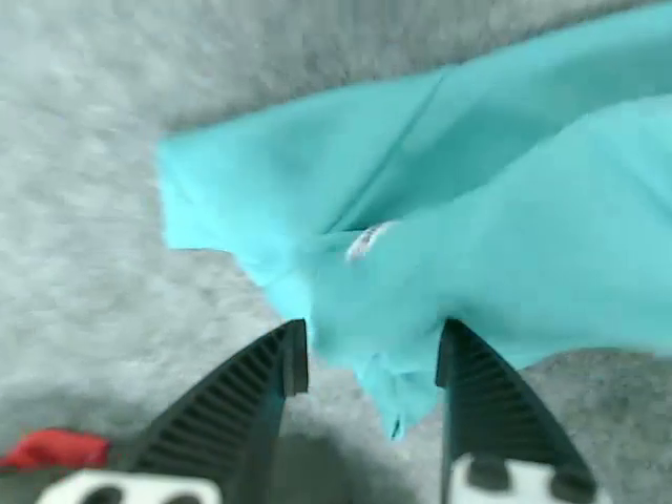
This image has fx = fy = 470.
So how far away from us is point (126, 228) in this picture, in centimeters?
17.2 centimeters

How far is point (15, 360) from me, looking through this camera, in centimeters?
19.1 centimeters

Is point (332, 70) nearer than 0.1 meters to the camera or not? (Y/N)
N

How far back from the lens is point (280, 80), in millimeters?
153 millimeters

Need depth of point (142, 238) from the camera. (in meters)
0.172 meters

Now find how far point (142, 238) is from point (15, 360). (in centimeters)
7.9 centimeters

